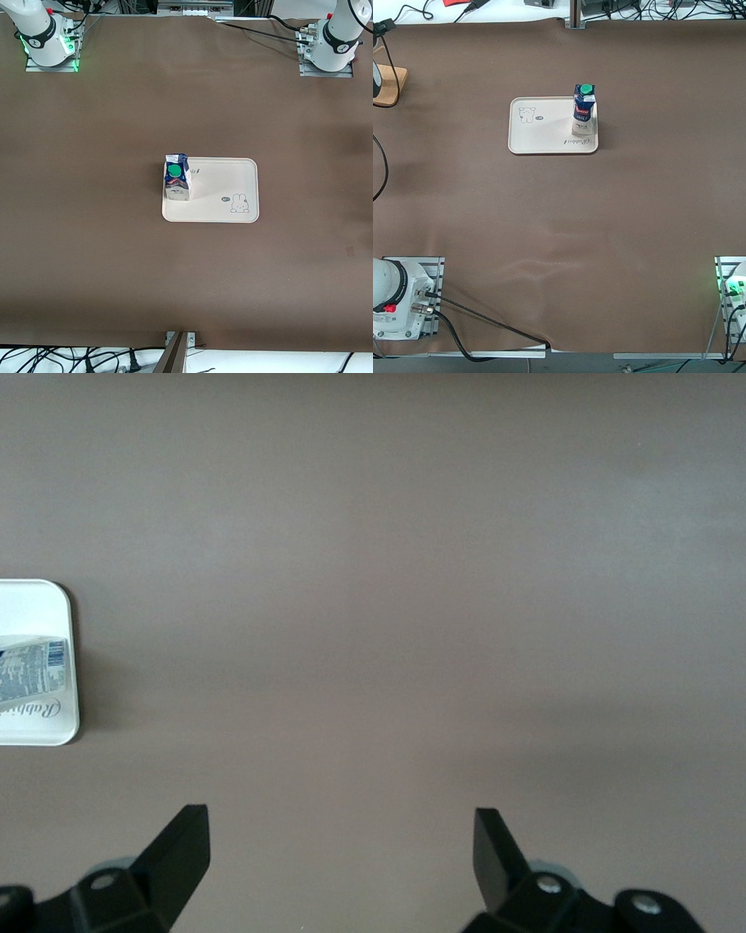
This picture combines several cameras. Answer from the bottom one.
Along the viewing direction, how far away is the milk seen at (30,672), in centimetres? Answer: 53.4 centimetres
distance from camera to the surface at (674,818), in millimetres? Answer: 606 millimetres
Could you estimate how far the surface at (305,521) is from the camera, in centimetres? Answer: 56.4 centimetres
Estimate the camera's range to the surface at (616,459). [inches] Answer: 21.5 inches
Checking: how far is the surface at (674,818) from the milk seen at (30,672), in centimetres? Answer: 84.6 centimetres
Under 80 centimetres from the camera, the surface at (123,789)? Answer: yes
